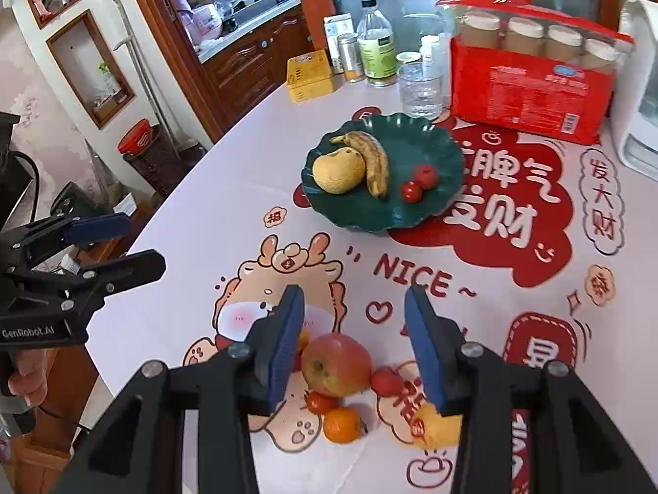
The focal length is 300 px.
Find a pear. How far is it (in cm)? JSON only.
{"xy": [339, 172], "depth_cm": 39.9}
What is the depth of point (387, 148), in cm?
47.5
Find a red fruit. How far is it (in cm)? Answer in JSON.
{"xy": [386, 381], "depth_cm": 25.3}
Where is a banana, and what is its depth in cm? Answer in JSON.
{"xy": [375, 162], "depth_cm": 41.5}
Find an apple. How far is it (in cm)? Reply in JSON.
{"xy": [336, 363], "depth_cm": 24.8}
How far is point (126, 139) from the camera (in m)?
1.103
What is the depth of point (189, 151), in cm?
146.3
